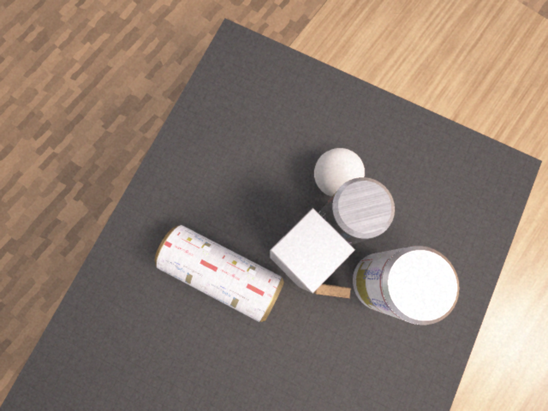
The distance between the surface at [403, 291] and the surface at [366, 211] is 7.4 cm.
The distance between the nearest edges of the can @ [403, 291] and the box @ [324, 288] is 1.4 cm.
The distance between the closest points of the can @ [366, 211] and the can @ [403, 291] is 2.2 cm.
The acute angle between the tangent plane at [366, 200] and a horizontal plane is 0 deg.
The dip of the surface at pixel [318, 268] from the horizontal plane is 0 deg.
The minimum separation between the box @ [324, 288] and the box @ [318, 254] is 0.7 cm.
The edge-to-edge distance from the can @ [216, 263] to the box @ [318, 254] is 0.6 cm.
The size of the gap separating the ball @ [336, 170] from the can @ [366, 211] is 0.3 cm.
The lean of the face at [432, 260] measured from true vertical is 90 deg.
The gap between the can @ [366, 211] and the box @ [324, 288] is 4.3 cm.
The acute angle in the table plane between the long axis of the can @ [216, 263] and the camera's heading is 67 deg.
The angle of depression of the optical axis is 80 deg.
